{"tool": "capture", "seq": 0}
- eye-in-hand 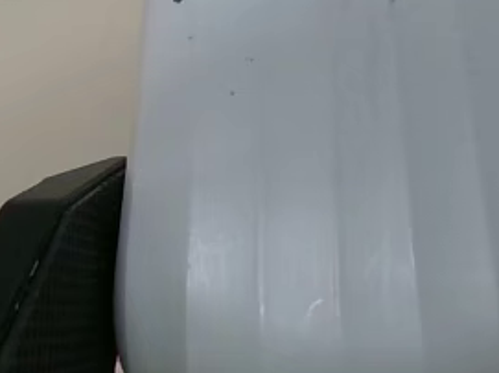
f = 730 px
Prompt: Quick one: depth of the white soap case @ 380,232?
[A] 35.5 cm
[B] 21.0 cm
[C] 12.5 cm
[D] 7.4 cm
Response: [D] 7.4 cm

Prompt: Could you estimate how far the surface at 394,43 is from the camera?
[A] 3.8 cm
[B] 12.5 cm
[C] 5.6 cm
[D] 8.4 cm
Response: [D] 8.4 cm

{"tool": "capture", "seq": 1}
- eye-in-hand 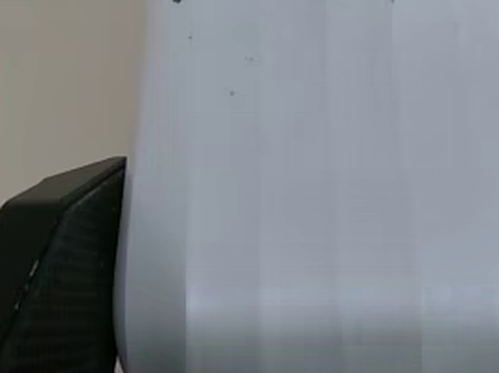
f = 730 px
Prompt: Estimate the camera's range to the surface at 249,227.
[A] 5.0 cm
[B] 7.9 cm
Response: [B] 7.9 cm

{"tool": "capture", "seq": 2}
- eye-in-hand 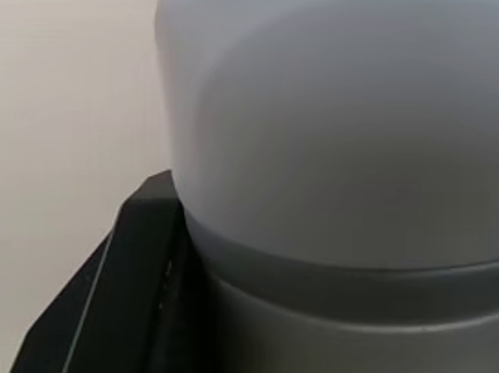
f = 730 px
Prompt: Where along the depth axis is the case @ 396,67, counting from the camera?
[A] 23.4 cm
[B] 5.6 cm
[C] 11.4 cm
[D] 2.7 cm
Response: [B] 5.6 cm

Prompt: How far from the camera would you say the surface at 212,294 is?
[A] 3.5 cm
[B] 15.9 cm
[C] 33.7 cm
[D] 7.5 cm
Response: [D] 7.5 cm

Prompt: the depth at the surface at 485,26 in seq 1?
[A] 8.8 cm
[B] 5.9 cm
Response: [A] 8.8 cm

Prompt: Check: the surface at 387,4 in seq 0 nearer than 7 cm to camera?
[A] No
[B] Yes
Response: [A] No

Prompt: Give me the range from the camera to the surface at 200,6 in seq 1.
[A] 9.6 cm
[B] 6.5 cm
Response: [A] 9.6 cm

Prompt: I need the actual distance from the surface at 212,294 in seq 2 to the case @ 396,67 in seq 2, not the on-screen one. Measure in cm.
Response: 3.2 cm

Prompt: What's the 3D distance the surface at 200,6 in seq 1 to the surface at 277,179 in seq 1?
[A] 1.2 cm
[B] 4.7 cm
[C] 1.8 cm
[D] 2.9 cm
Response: [D] 2.9 cm

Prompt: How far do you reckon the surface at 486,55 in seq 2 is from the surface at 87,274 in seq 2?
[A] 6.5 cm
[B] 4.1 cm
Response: [B] 4.1 cm

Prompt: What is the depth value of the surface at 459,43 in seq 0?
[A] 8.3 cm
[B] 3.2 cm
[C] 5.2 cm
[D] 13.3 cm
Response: [A] 8.3 cm

